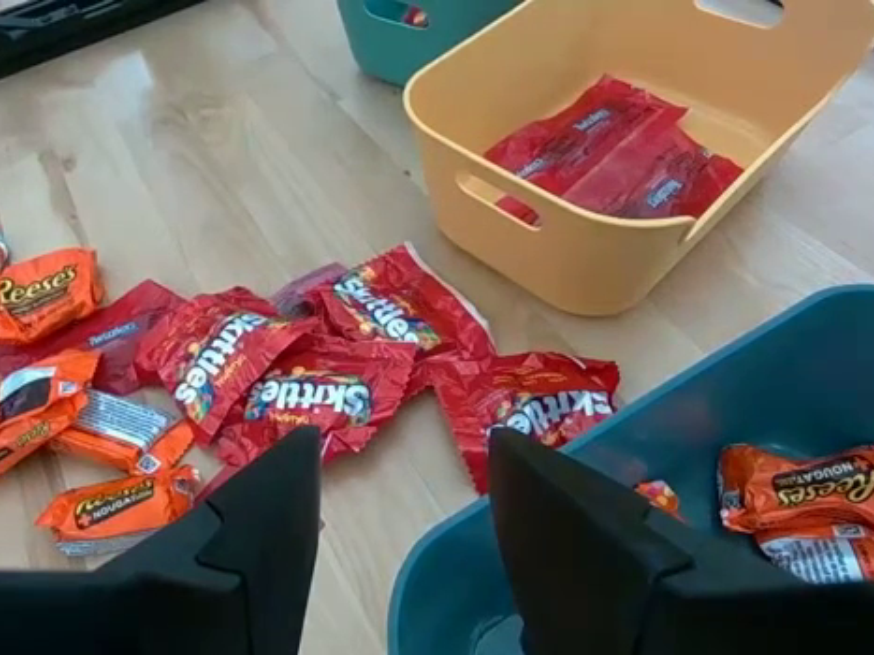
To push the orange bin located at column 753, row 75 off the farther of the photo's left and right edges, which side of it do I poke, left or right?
right
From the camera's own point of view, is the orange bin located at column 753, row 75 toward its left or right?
right
